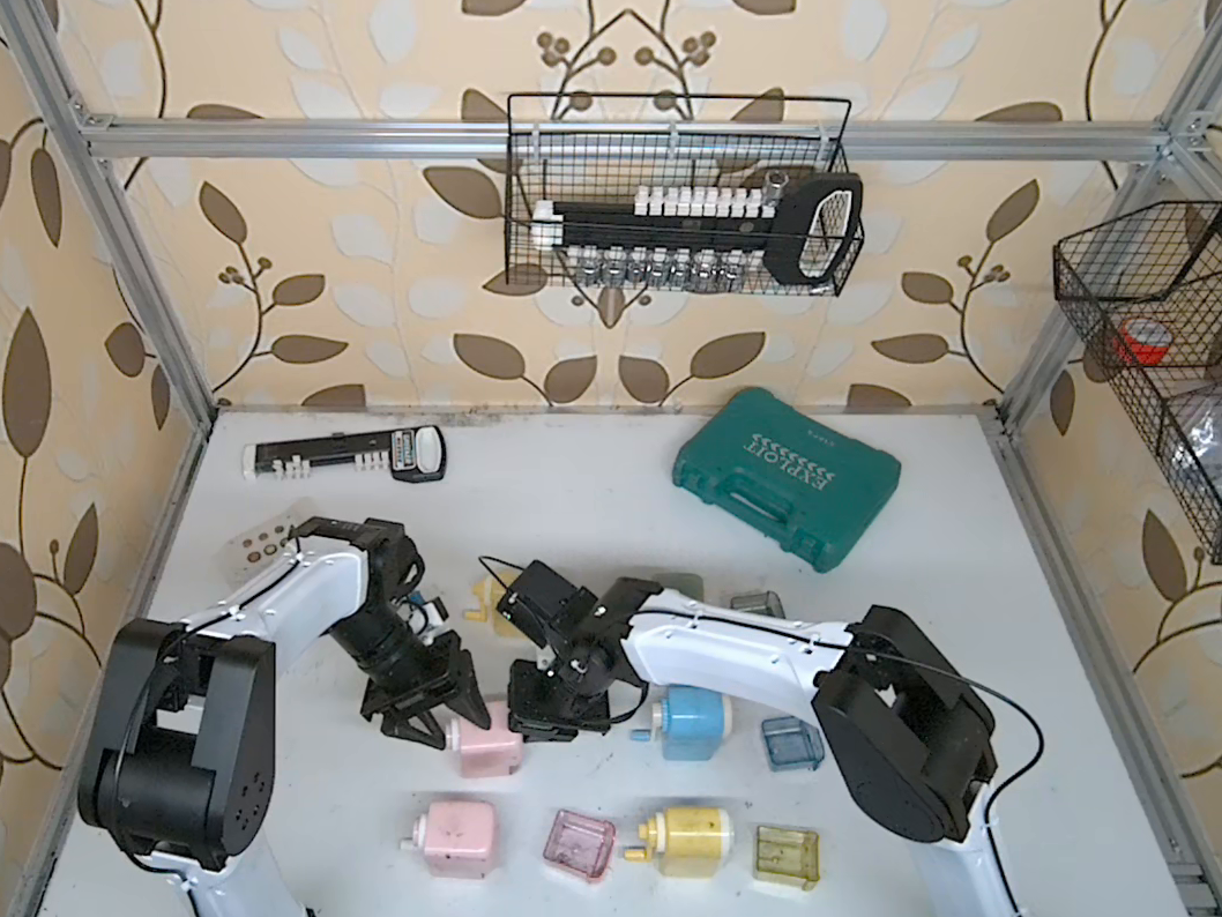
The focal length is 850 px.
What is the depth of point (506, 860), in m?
0.84
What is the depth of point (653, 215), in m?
0.84
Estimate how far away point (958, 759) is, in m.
0.54
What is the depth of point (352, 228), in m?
1.04
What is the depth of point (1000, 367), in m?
1.20
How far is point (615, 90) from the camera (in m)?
0.91
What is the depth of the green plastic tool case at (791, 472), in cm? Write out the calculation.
Opposite edges: (709, 422), (873, 523)
Physical size ≈ 25.0 cm
Size in the image = √((873 − 709)² + (523 − 422)²) = 193 px
Depth = focal length × physical size ÷ size in the image = 850 × 25.0 ÷ 193 = 110.1 cm
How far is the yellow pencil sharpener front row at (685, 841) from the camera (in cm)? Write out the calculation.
Opposite edges: (636, 841), (734, 841)
Physical size ≈ 8.8 cm
Size in the image = 734 − 636 = 98 px
Depth = focal length × physical size ÷ size in the image = 850 × 8.8 ÷ 98 = 76.3 cm
